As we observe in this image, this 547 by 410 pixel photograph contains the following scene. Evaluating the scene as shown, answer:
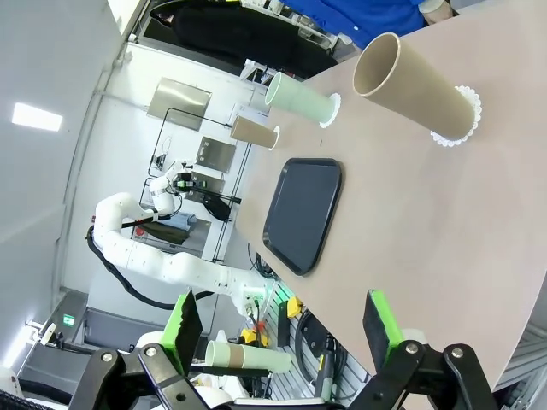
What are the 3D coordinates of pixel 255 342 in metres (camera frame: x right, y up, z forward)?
(-0.078, -0.462, 1.043)

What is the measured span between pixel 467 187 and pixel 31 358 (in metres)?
4.610

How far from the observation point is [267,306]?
1119 mm

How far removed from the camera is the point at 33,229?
9.043 feet

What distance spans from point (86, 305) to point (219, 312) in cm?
215.6

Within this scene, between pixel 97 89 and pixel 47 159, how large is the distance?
1.320 m

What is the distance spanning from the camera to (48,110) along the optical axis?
238.0 centimetres

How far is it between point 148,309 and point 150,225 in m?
1.382

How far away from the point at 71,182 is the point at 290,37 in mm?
3314

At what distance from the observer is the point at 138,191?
4.026m

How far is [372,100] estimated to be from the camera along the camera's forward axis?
320 millimetres

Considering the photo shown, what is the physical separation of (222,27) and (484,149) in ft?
7.712

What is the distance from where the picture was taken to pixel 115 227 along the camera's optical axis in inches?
40.98

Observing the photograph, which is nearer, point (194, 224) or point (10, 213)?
point (10, 213)

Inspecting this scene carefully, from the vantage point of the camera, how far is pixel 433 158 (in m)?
0.400

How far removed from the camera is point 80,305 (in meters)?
4.024

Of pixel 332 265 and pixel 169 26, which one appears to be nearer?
pixel 332 265

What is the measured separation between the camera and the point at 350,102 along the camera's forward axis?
0.660 m

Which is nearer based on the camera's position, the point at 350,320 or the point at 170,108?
the point at 350,320

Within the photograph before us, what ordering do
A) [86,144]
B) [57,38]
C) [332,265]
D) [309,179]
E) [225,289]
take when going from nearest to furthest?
[332,265]
[309,179]
[225,289]
[57,38]
[86,144]

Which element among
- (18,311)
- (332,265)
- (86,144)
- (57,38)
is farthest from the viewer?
(86,144)

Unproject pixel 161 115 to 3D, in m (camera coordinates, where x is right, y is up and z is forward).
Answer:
(-1.636, 1.360, 3.999)

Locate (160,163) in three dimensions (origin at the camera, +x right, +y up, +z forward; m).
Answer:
(-1.630, 0.682, 4.060)
